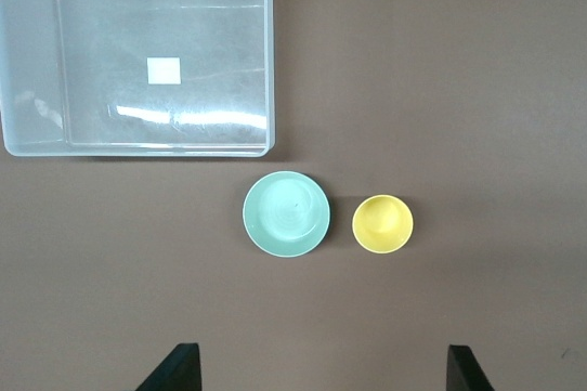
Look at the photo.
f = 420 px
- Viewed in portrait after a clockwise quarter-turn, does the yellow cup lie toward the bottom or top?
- Bottom
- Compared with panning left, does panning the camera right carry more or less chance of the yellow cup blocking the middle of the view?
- More
